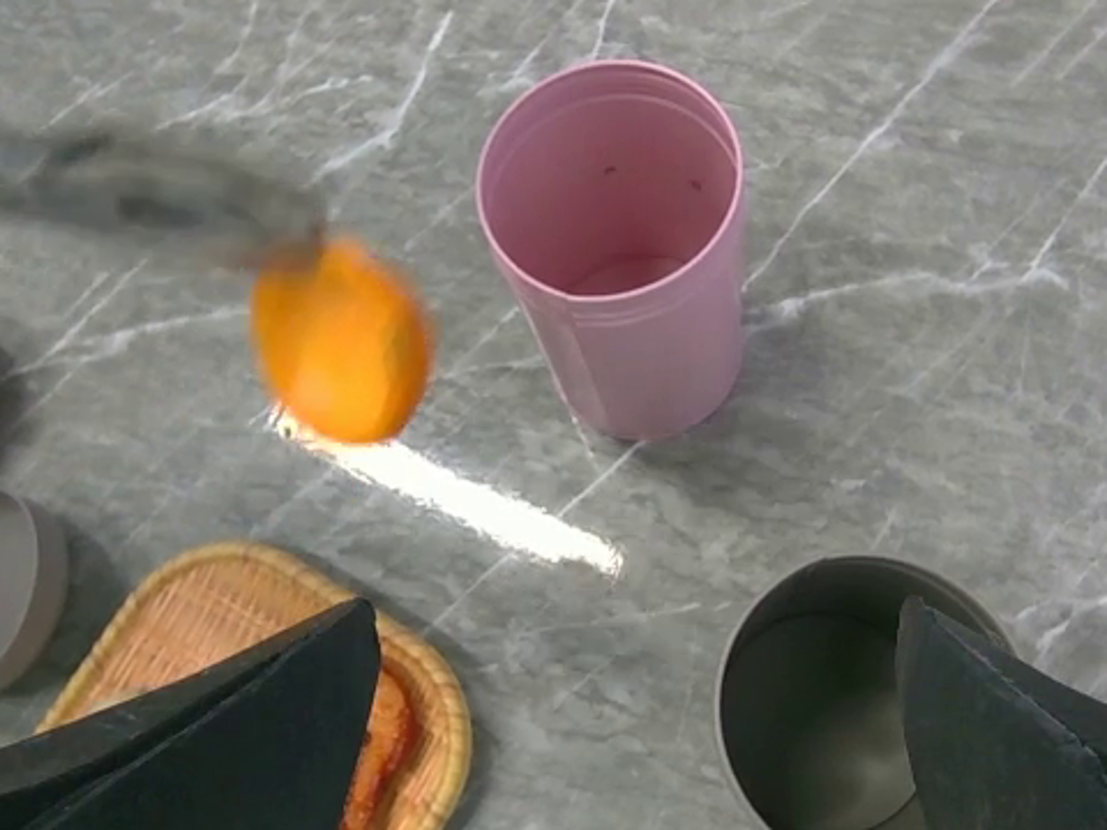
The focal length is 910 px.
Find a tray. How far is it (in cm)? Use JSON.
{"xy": [217, 598], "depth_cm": 45.9}
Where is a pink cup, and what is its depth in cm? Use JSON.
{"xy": [612, 169], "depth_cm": 42.2}
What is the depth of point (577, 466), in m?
0.481
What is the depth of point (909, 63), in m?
0.529
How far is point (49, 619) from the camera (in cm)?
44.6
